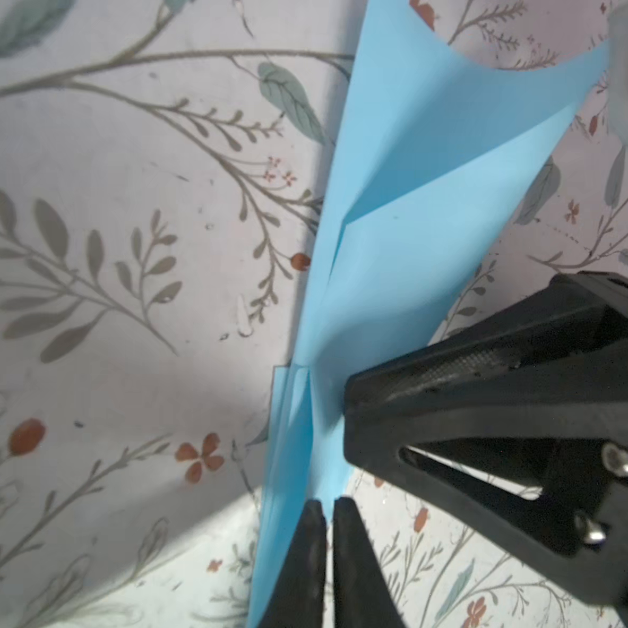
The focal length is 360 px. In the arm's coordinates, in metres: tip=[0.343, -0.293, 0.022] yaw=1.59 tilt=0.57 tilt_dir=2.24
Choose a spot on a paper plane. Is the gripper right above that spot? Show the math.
Paper plane: pixel (405, 248)
Going straight down, the gripper lands at: (304, 485)
Offset right in the picture ≈ 0.034 m
Offset up in the picture ≈ 0.067 m
Picture right, in the arm's axes = (cos(yaw), sin(yaw)) = (cos(1.59), sin(1.59)) = (-0.019, 1.000)
Picture up, in the arm's axes = (-sin(yaw), cos(yaw)) = (-1.000, -0.019)
Move = offset right × picture right + offset up × picture up = 0.034 × (-0.019, 1.000) + 0.067 × (-1.000, -0.019) = (-0.068, 0.033) m
Target = tip + move = (0.343, -0.293) + (-0.068, 0.033) = (0.275, -0.260) m
Distance to move = √((-0.068)² + 0.033²) = 0.076 m
Lined up (within 0.02 m)? 0.076 ≥ 0.02, so no
